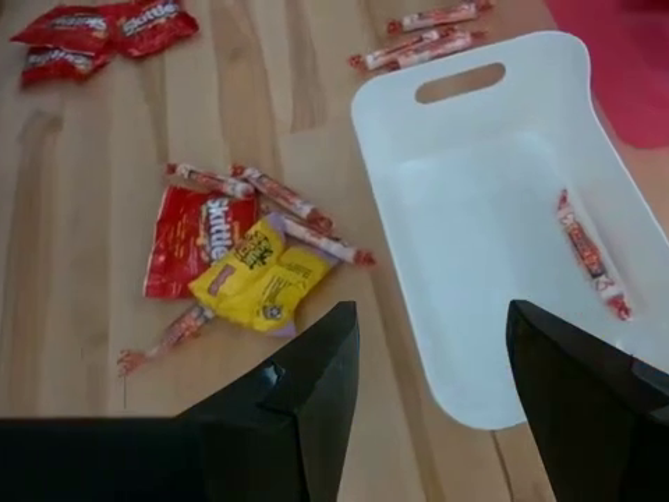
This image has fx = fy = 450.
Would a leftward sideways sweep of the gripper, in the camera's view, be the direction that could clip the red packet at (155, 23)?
yes

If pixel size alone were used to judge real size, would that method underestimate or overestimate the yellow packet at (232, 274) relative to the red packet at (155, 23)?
overestimate

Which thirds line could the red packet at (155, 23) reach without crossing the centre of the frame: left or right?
left

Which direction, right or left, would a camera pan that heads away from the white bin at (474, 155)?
left

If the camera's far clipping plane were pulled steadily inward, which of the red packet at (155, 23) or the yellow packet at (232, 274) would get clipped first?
the red packet

